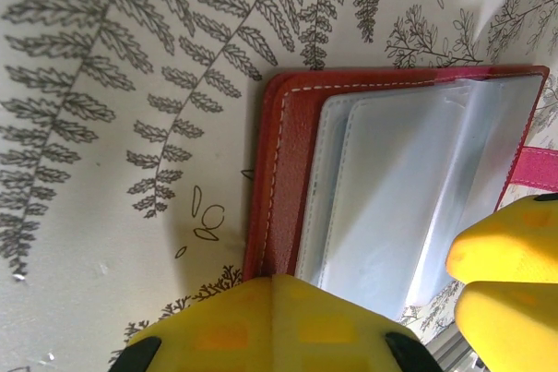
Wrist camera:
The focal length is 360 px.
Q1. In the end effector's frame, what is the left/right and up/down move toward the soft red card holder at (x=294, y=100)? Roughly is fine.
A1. Right 0 centimeters; up 5 centimeters

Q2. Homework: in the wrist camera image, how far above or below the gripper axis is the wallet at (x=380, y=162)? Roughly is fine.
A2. Up 3 centimeters

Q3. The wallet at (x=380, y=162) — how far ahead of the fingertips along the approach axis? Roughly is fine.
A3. About 2 centimeters

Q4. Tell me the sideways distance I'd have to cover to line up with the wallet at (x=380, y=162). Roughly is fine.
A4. Right 3 centimeters

